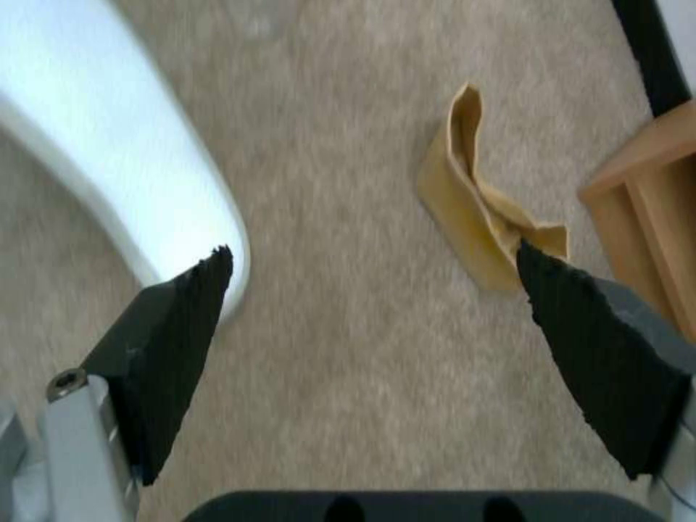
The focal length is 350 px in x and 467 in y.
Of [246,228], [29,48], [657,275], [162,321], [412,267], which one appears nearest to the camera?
[162,321]

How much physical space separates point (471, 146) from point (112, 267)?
31.9 cm

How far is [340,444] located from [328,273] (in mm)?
112

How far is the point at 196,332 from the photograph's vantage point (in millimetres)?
99

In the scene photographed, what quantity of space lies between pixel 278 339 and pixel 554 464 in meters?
0.340

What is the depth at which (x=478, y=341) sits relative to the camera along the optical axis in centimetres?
38.4

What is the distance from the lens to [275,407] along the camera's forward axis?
28.3cm

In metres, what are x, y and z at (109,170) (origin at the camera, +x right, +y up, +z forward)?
(-0.152, 0.044, 0.220)

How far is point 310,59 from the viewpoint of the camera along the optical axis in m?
0.348

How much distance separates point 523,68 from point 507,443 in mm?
387

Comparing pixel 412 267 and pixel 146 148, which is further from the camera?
pixel 412 267

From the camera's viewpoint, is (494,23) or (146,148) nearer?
(146,148)

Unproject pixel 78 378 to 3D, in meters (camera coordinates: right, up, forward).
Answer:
(-0.054, -0.017, 0.069)

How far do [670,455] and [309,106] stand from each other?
0.321 meters

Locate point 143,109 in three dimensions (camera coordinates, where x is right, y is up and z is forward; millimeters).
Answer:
(-140, 79, 237)

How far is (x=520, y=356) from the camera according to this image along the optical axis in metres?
0.406

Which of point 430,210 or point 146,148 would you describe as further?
point 430,210

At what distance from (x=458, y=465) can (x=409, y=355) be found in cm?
9.7

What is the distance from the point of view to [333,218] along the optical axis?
33.2cm

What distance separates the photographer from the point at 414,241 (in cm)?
36.9

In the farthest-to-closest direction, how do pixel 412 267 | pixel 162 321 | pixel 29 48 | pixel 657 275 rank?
pixel 657 275 → pixel 412 267 → pixel 29 48 → pixel 162 321

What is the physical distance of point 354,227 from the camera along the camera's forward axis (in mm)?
341

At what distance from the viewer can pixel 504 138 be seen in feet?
1.509
